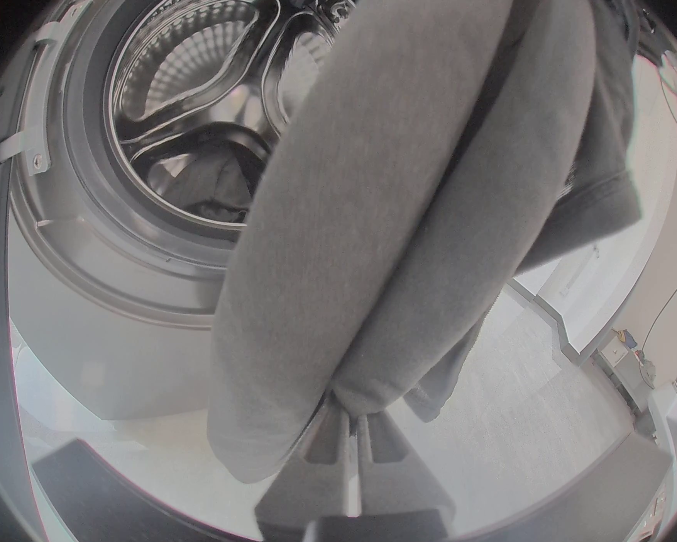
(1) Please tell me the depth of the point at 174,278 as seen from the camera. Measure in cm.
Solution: 14.9 cm
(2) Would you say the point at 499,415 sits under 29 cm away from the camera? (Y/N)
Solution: N
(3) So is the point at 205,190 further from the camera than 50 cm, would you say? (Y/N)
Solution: N
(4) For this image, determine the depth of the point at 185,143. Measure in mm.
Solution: 282 mm
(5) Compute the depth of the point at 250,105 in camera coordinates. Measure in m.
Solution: 0.292 m
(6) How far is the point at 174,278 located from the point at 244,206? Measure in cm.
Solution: 15.2 cm
